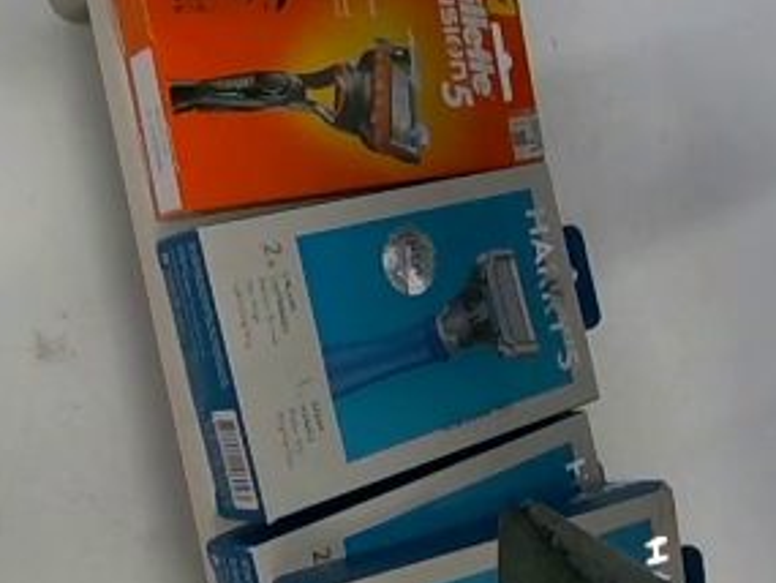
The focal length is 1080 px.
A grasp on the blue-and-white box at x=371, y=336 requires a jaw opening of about 4 inches.
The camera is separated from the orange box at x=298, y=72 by 17 inches.
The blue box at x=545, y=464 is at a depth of 19 inches.
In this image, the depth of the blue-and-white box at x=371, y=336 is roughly 17 inches.
